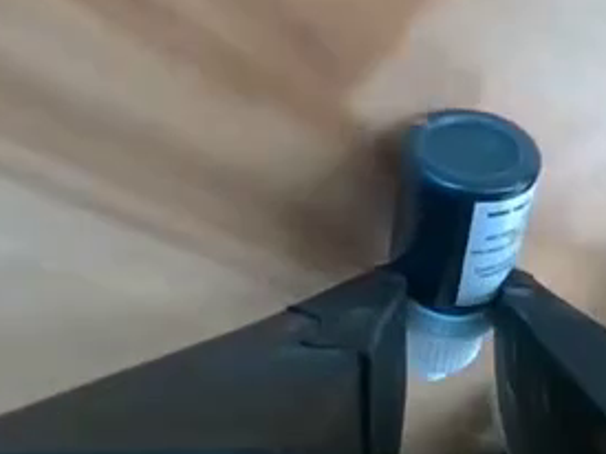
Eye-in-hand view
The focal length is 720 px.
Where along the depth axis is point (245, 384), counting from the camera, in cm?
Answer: approximately 6.6 cm
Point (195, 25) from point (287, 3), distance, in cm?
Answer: approximately 1.2 cm
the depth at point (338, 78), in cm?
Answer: approximately 9.7 cm
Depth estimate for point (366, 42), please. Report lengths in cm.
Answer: approximately 9.4 cm
